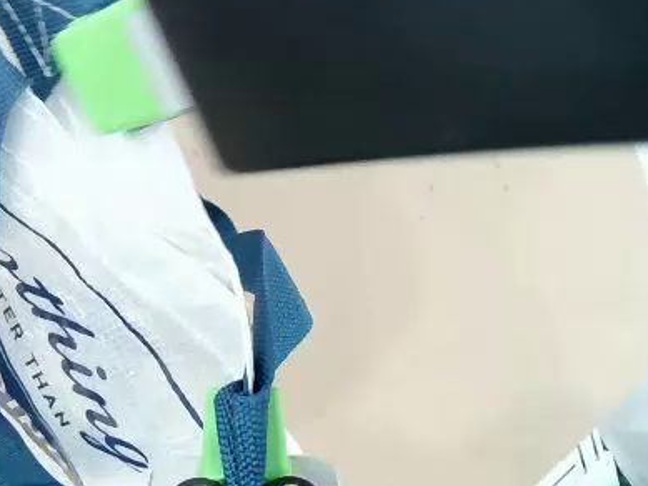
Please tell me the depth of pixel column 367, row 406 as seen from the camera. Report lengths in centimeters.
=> 44
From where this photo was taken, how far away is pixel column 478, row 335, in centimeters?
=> 49
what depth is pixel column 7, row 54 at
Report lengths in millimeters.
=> 106
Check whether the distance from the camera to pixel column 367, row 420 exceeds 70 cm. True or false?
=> false
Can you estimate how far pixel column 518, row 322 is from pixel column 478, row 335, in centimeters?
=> 5
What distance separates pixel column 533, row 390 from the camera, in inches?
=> 20
